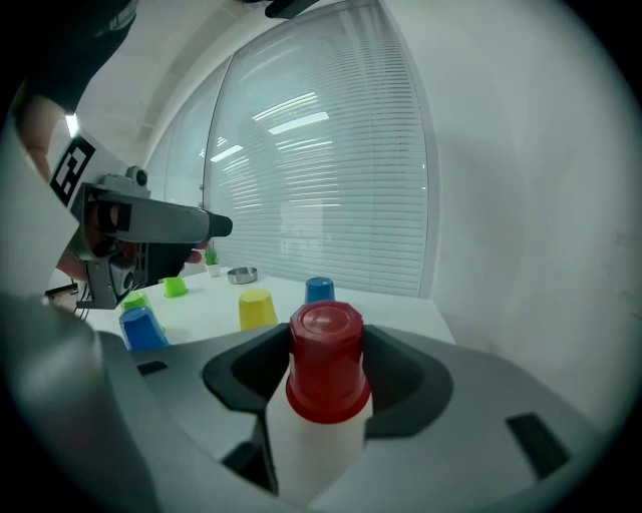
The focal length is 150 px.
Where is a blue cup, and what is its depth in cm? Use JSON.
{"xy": [319, 289], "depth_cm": 24.3}
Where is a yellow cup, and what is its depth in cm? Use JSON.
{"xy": [255, 304], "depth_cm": 18.3}
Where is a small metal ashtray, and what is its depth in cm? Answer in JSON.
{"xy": [248, 277], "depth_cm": 44.2}
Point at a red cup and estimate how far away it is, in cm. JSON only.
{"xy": [326, 387], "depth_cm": 7.5}
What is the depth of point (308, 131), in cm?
44.1
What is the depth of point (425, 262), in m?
0.372
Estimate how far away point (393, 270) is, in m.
0.423
